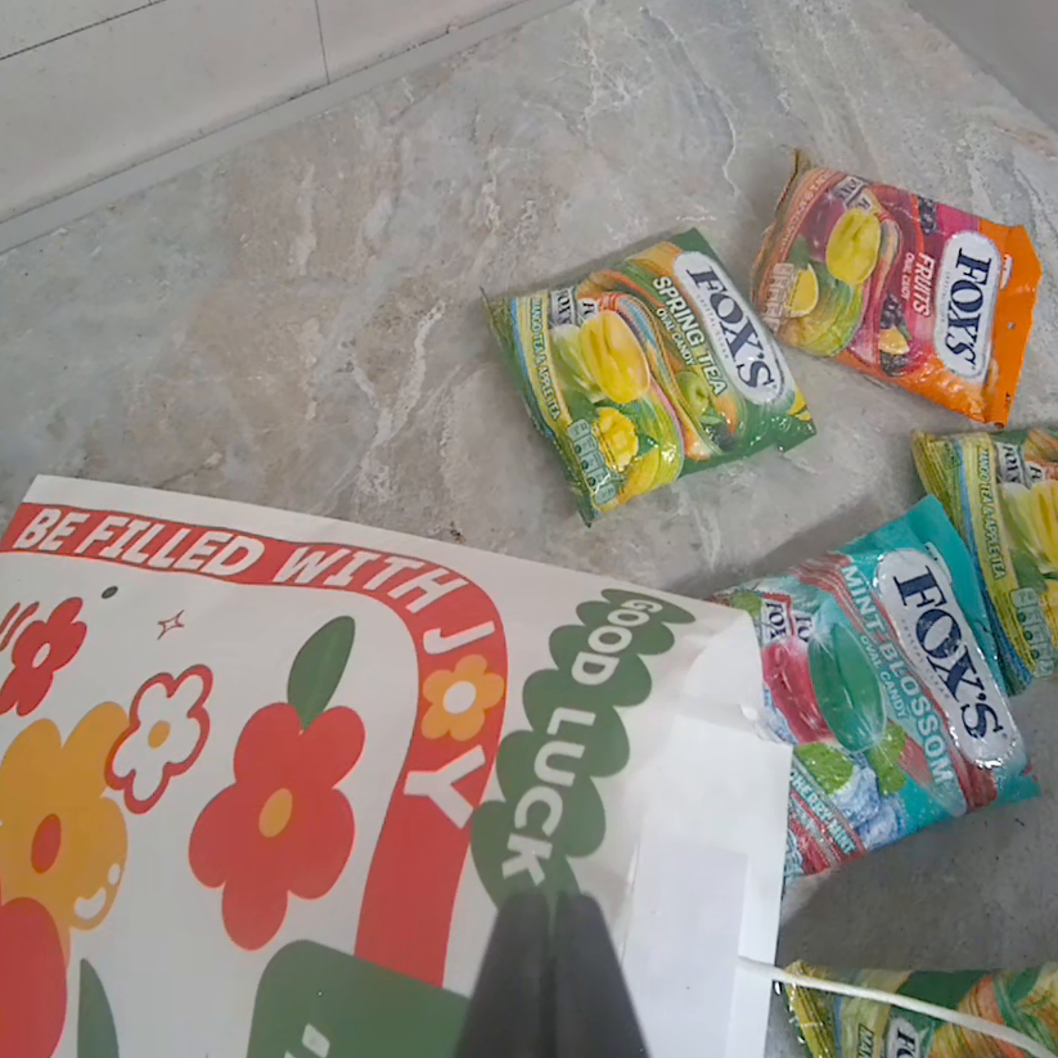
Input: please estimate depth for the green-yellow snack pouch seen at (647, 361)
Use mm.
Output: 451 millimetres
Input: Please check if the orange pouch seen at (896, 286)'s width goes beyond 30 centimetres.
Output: no
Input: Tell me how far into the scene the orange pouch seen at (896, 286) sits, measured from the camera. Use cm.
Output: 49.6 centimetres
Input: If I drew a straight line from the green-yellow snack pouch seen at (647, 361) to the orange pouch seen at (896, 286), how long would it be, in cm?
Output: 16.3 centimetres
